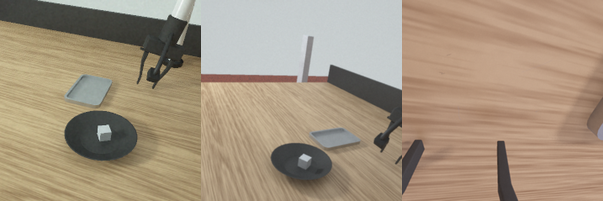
At what distance from the camera does point (414, 139) appear? Reply in plain English. From the lens, point (414, 139) is about 4.2 inches away.
Depth reading at point (429, 43)? Reply in plain English. Seen from the camera, point (429, 43) lies at a depth of 3.0 inches.
how far is it point (549, 167) to point (429, 43)
Reply in plain English. As the crow flies, point (549, 167) to point (429, 43) is 6.5 inches.
Please verify whether the lens is less than 2 inches from point (444, 129). No
How far does the camera sit from point (451, 12)? Reply in plain English. The camera sees point (451, 12) at a depth of 2.9 inches.
Please estimate how far point (414, 139) lies from point (444, 129). Reply in plain English. The actual distance between point (414, 139) and point (444, 129) is close to 0.9 inches.
Which is closest to the camera between point (549, 167) and point (464, 101)? Reply in plain English. Out of point (549, 167) and point (464, 101), closest to the camera is point (464, 101).
